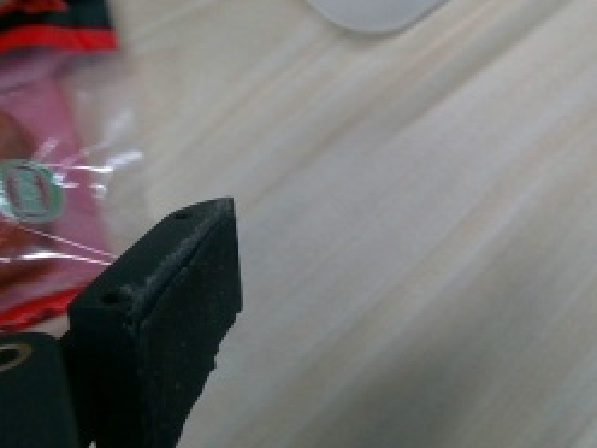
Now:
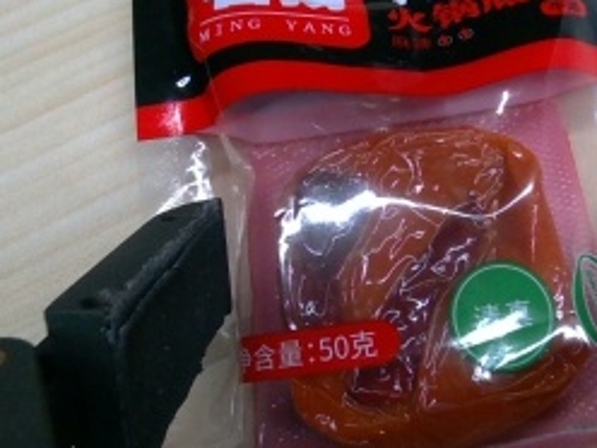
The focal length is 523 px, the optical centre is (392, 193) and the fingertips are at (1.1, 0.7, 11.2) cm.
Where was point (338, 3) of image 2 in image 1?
out of view
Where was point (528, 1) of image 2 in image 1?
[20, 6]
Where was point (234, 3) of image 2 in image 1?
out of view
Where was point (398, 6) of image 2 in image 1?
out of view
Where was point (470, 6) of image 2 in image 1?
out of view
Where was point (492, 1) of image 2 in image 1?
out of view
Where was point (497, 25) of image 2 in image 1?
out of view
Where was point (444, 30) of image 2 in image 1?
out of view
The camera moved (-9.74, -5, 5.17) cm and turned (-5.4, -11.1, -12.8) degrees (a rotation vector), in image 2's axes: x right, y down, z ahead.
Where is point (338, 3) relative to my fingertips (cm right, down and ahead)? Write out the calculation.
Same point in image 1: out of view, so can't triangulate
Depth: about 12.3 cm
Right of the camera = (x - centre x) * depth / focal length = (338 - 392) * 12.3 / 523 = -1.3 cm
Down from the camera = (y - centre y) * depth / focal length = (3 - 193) * 12.3 / 523 = -4.5 cm
From the fingertips = (right, down, depth) - fingertips = (-1.3, -4.5, 12.3) - (1.1, 0.7, 11.2) = (-2.4, -5.2, 1.1) cm
Would closing now pinch that exact spot? no
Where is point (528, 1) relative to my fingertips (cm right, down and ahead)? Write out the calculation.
Same point in image 1: (20, 6)
Lens distortion: small
With the camera's turn undone = (20, 6) rotated by (5.4, 11.1, 12.8) degrees = (193, -93)
Shift in x = 193 - 528 = -335 px
Pixels from centre = 193 - 392 = -199 px
Depth = (focal length * move right - pixels from centre * move ahead) / shift = (523 * (-9.74) - (-199) * 5.17) / (-335) = (-5094.02 - (-1028.83)) / (-335) = -4065.19 / (-335) = 12.1 cm
Right of the camera = (x - centre x) * depth / focal length = (528 - 392) * 12.1 / 523 = 3.1 cm
Down from the camera = (y - centre y) * depth / focal length = (1 - 193) * 12.1 / 523 = -4.4 cm
From the fingertips = (right, down, depth) - fingertips = (3.1, -4.4, 12.1) - (1.1, 0.7, 11.2) = (2.0, -5.1, 0.9) cm
Would closing now pinch that exact spot? no
